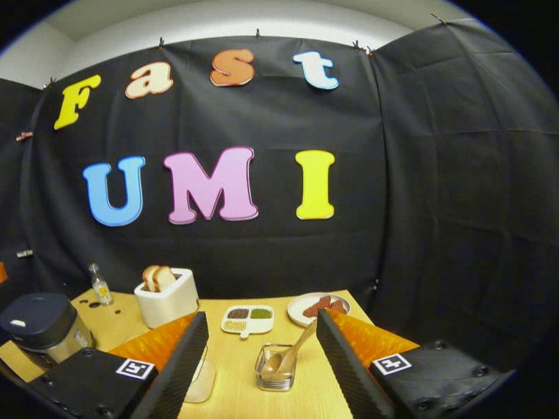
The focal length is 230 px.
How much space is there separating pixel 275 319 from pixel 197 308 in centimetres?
28.0

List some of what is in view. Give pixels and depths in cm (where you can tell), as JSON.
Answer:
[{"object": "white button", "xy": [18, 323]}, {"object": "small bottle", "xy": [97, 285], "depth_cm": 56.0}, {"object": "white toaster", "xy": [167, 293], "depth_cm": 51.2}, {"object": "yellow table", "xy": [244, 417]}, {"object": "wire chopstick holder", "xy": [277, 370]}]

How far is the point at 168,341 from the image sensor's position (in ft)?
0.279

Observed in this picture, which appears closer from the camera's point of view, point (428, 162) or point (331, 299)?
point (331, 299)

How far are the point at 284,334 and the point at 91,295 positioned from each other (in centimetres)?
83.2

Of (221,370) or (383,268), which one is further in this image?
(383,268)

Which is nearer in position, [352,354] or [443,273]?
[352,354]

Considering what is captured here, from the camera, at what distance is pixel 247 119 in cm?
82.6

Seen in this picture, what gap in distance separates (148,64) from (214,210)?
33.87 inches

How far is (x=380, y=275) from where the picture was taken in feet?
3.332

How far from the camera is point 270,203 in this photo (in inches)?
34.90

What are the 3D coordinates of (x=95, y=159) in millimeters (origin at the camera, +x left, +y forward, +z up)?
(771, 677, 254)

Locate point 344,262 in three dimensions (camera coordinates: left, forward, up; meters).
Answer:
(-0.312, 1.003, -0.282)

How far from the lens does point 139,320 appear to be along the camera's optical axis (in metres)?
0.545

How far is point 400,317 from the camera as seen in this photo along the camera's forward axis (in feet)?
2.840

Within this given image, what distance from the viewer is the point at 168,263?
80.8 cm

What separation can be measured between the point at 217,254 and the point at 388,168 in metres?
0.917

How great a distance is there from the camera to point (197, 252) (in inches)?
32.83
